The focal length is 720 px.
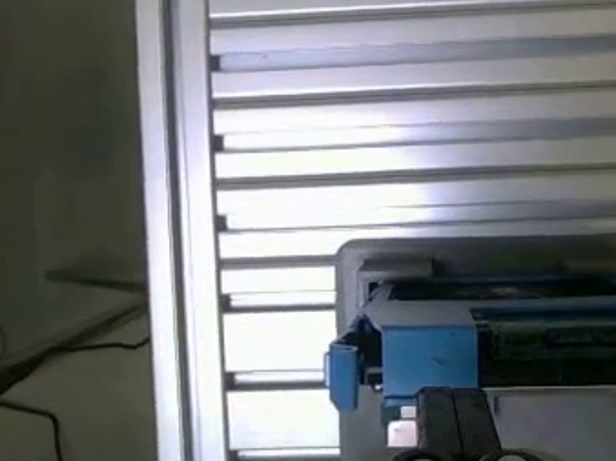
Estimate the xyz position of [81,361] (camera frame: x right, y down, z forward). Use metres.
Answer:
(-0.381, 0.222, 1.290)

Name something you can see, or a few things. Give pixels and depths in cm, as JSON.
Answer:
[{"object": "disk", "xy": [544, 348], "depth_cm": 19.2}]

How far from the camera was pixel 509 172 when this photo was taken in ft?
1.110

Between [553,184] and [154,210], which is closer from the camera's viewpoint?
[553,184]

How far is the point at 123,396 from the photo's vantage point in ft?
4.206

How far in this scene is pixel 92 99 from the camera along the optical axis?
1.239 m

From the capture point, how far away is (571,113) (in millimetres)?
330

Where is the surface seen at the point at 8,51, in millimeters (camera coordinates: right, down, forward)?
(-502, -304, 1261)

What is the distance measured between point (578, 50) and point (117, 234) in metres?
1.028

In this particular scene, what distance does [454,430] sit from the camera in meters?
0.126

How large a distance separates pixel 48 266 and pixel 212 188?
0.995m

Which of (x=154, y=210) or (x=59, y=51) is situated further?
(x=59, y=51)

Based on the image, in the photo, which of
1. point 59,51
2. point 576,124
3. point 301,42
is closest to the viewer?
point 576,124

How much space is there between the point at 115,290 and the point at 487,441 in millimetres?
1192

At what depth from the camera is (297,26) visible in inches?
13.86

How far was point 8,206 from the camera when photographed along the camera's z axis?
1283 millimetres

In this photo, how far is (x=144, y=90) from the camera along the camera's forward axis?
36.7 cm

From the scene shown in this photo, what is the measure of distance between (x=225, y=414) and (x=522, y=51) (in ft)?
0.764
